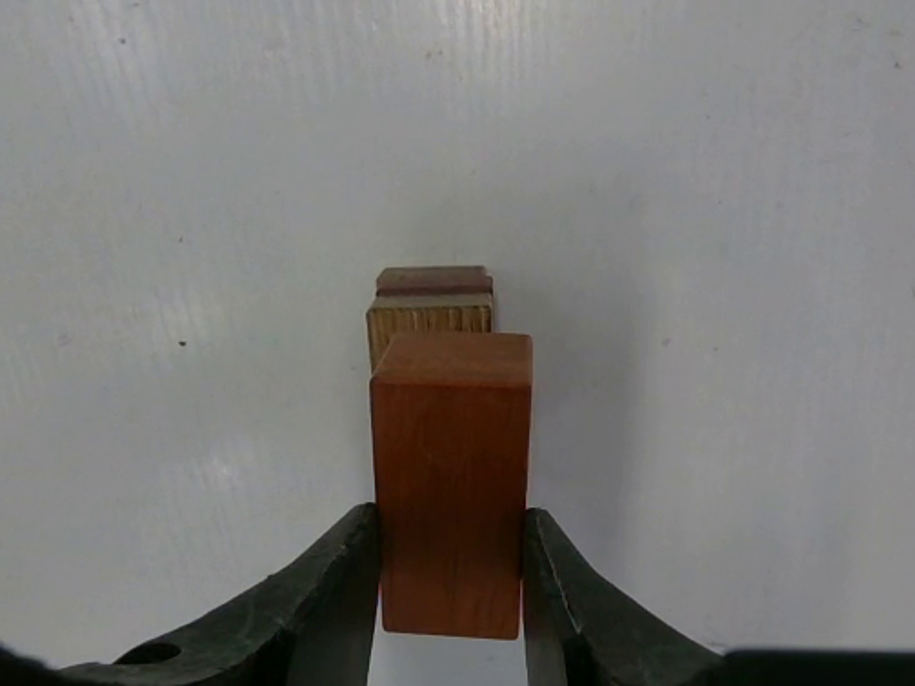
[request] Does the orange-red block seen at (452, 477) measure less than 1 cm from side to side?
(a) Yes
(b) No
[reply] b
[request] Could you estimate how far the tan-brown block seen at (428, 319) is from the camera?
(a) 9.5 cm
(b) 5.3 cm
(c) 17.0 cm
[reply] c
[request] What's the real length of the orange-red block seen at (452, 477), longest dimension?
(a) 3.8 cm
(b) 6.6 cm
[reply] b
[request] i need the depth for the orange-red block seen at (452, 477)
(a) 3.4 cm
(b) 29.2 cm
(c) 6.9 cm
(d) 14.2 cm
[reply] d
